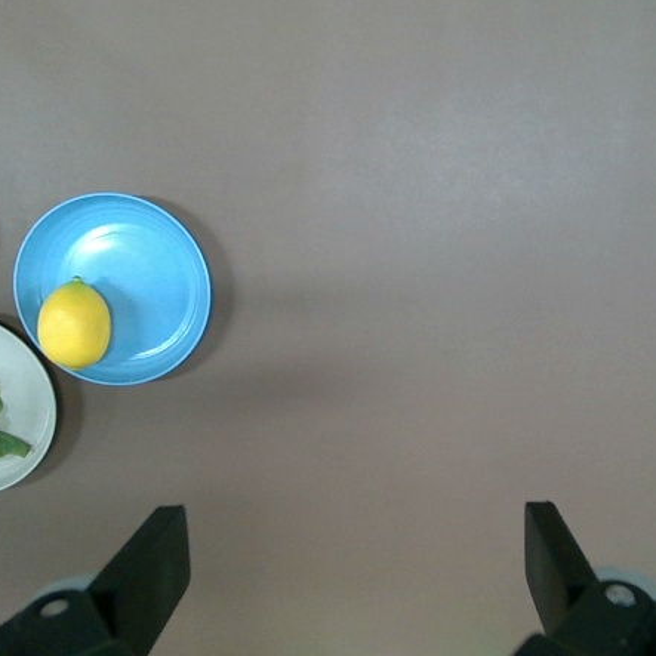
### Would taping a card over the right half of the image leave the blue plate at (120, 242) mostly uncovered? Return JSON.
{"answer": "yes"}

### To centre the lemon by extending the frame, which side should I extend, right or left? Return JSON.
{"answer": "left"}

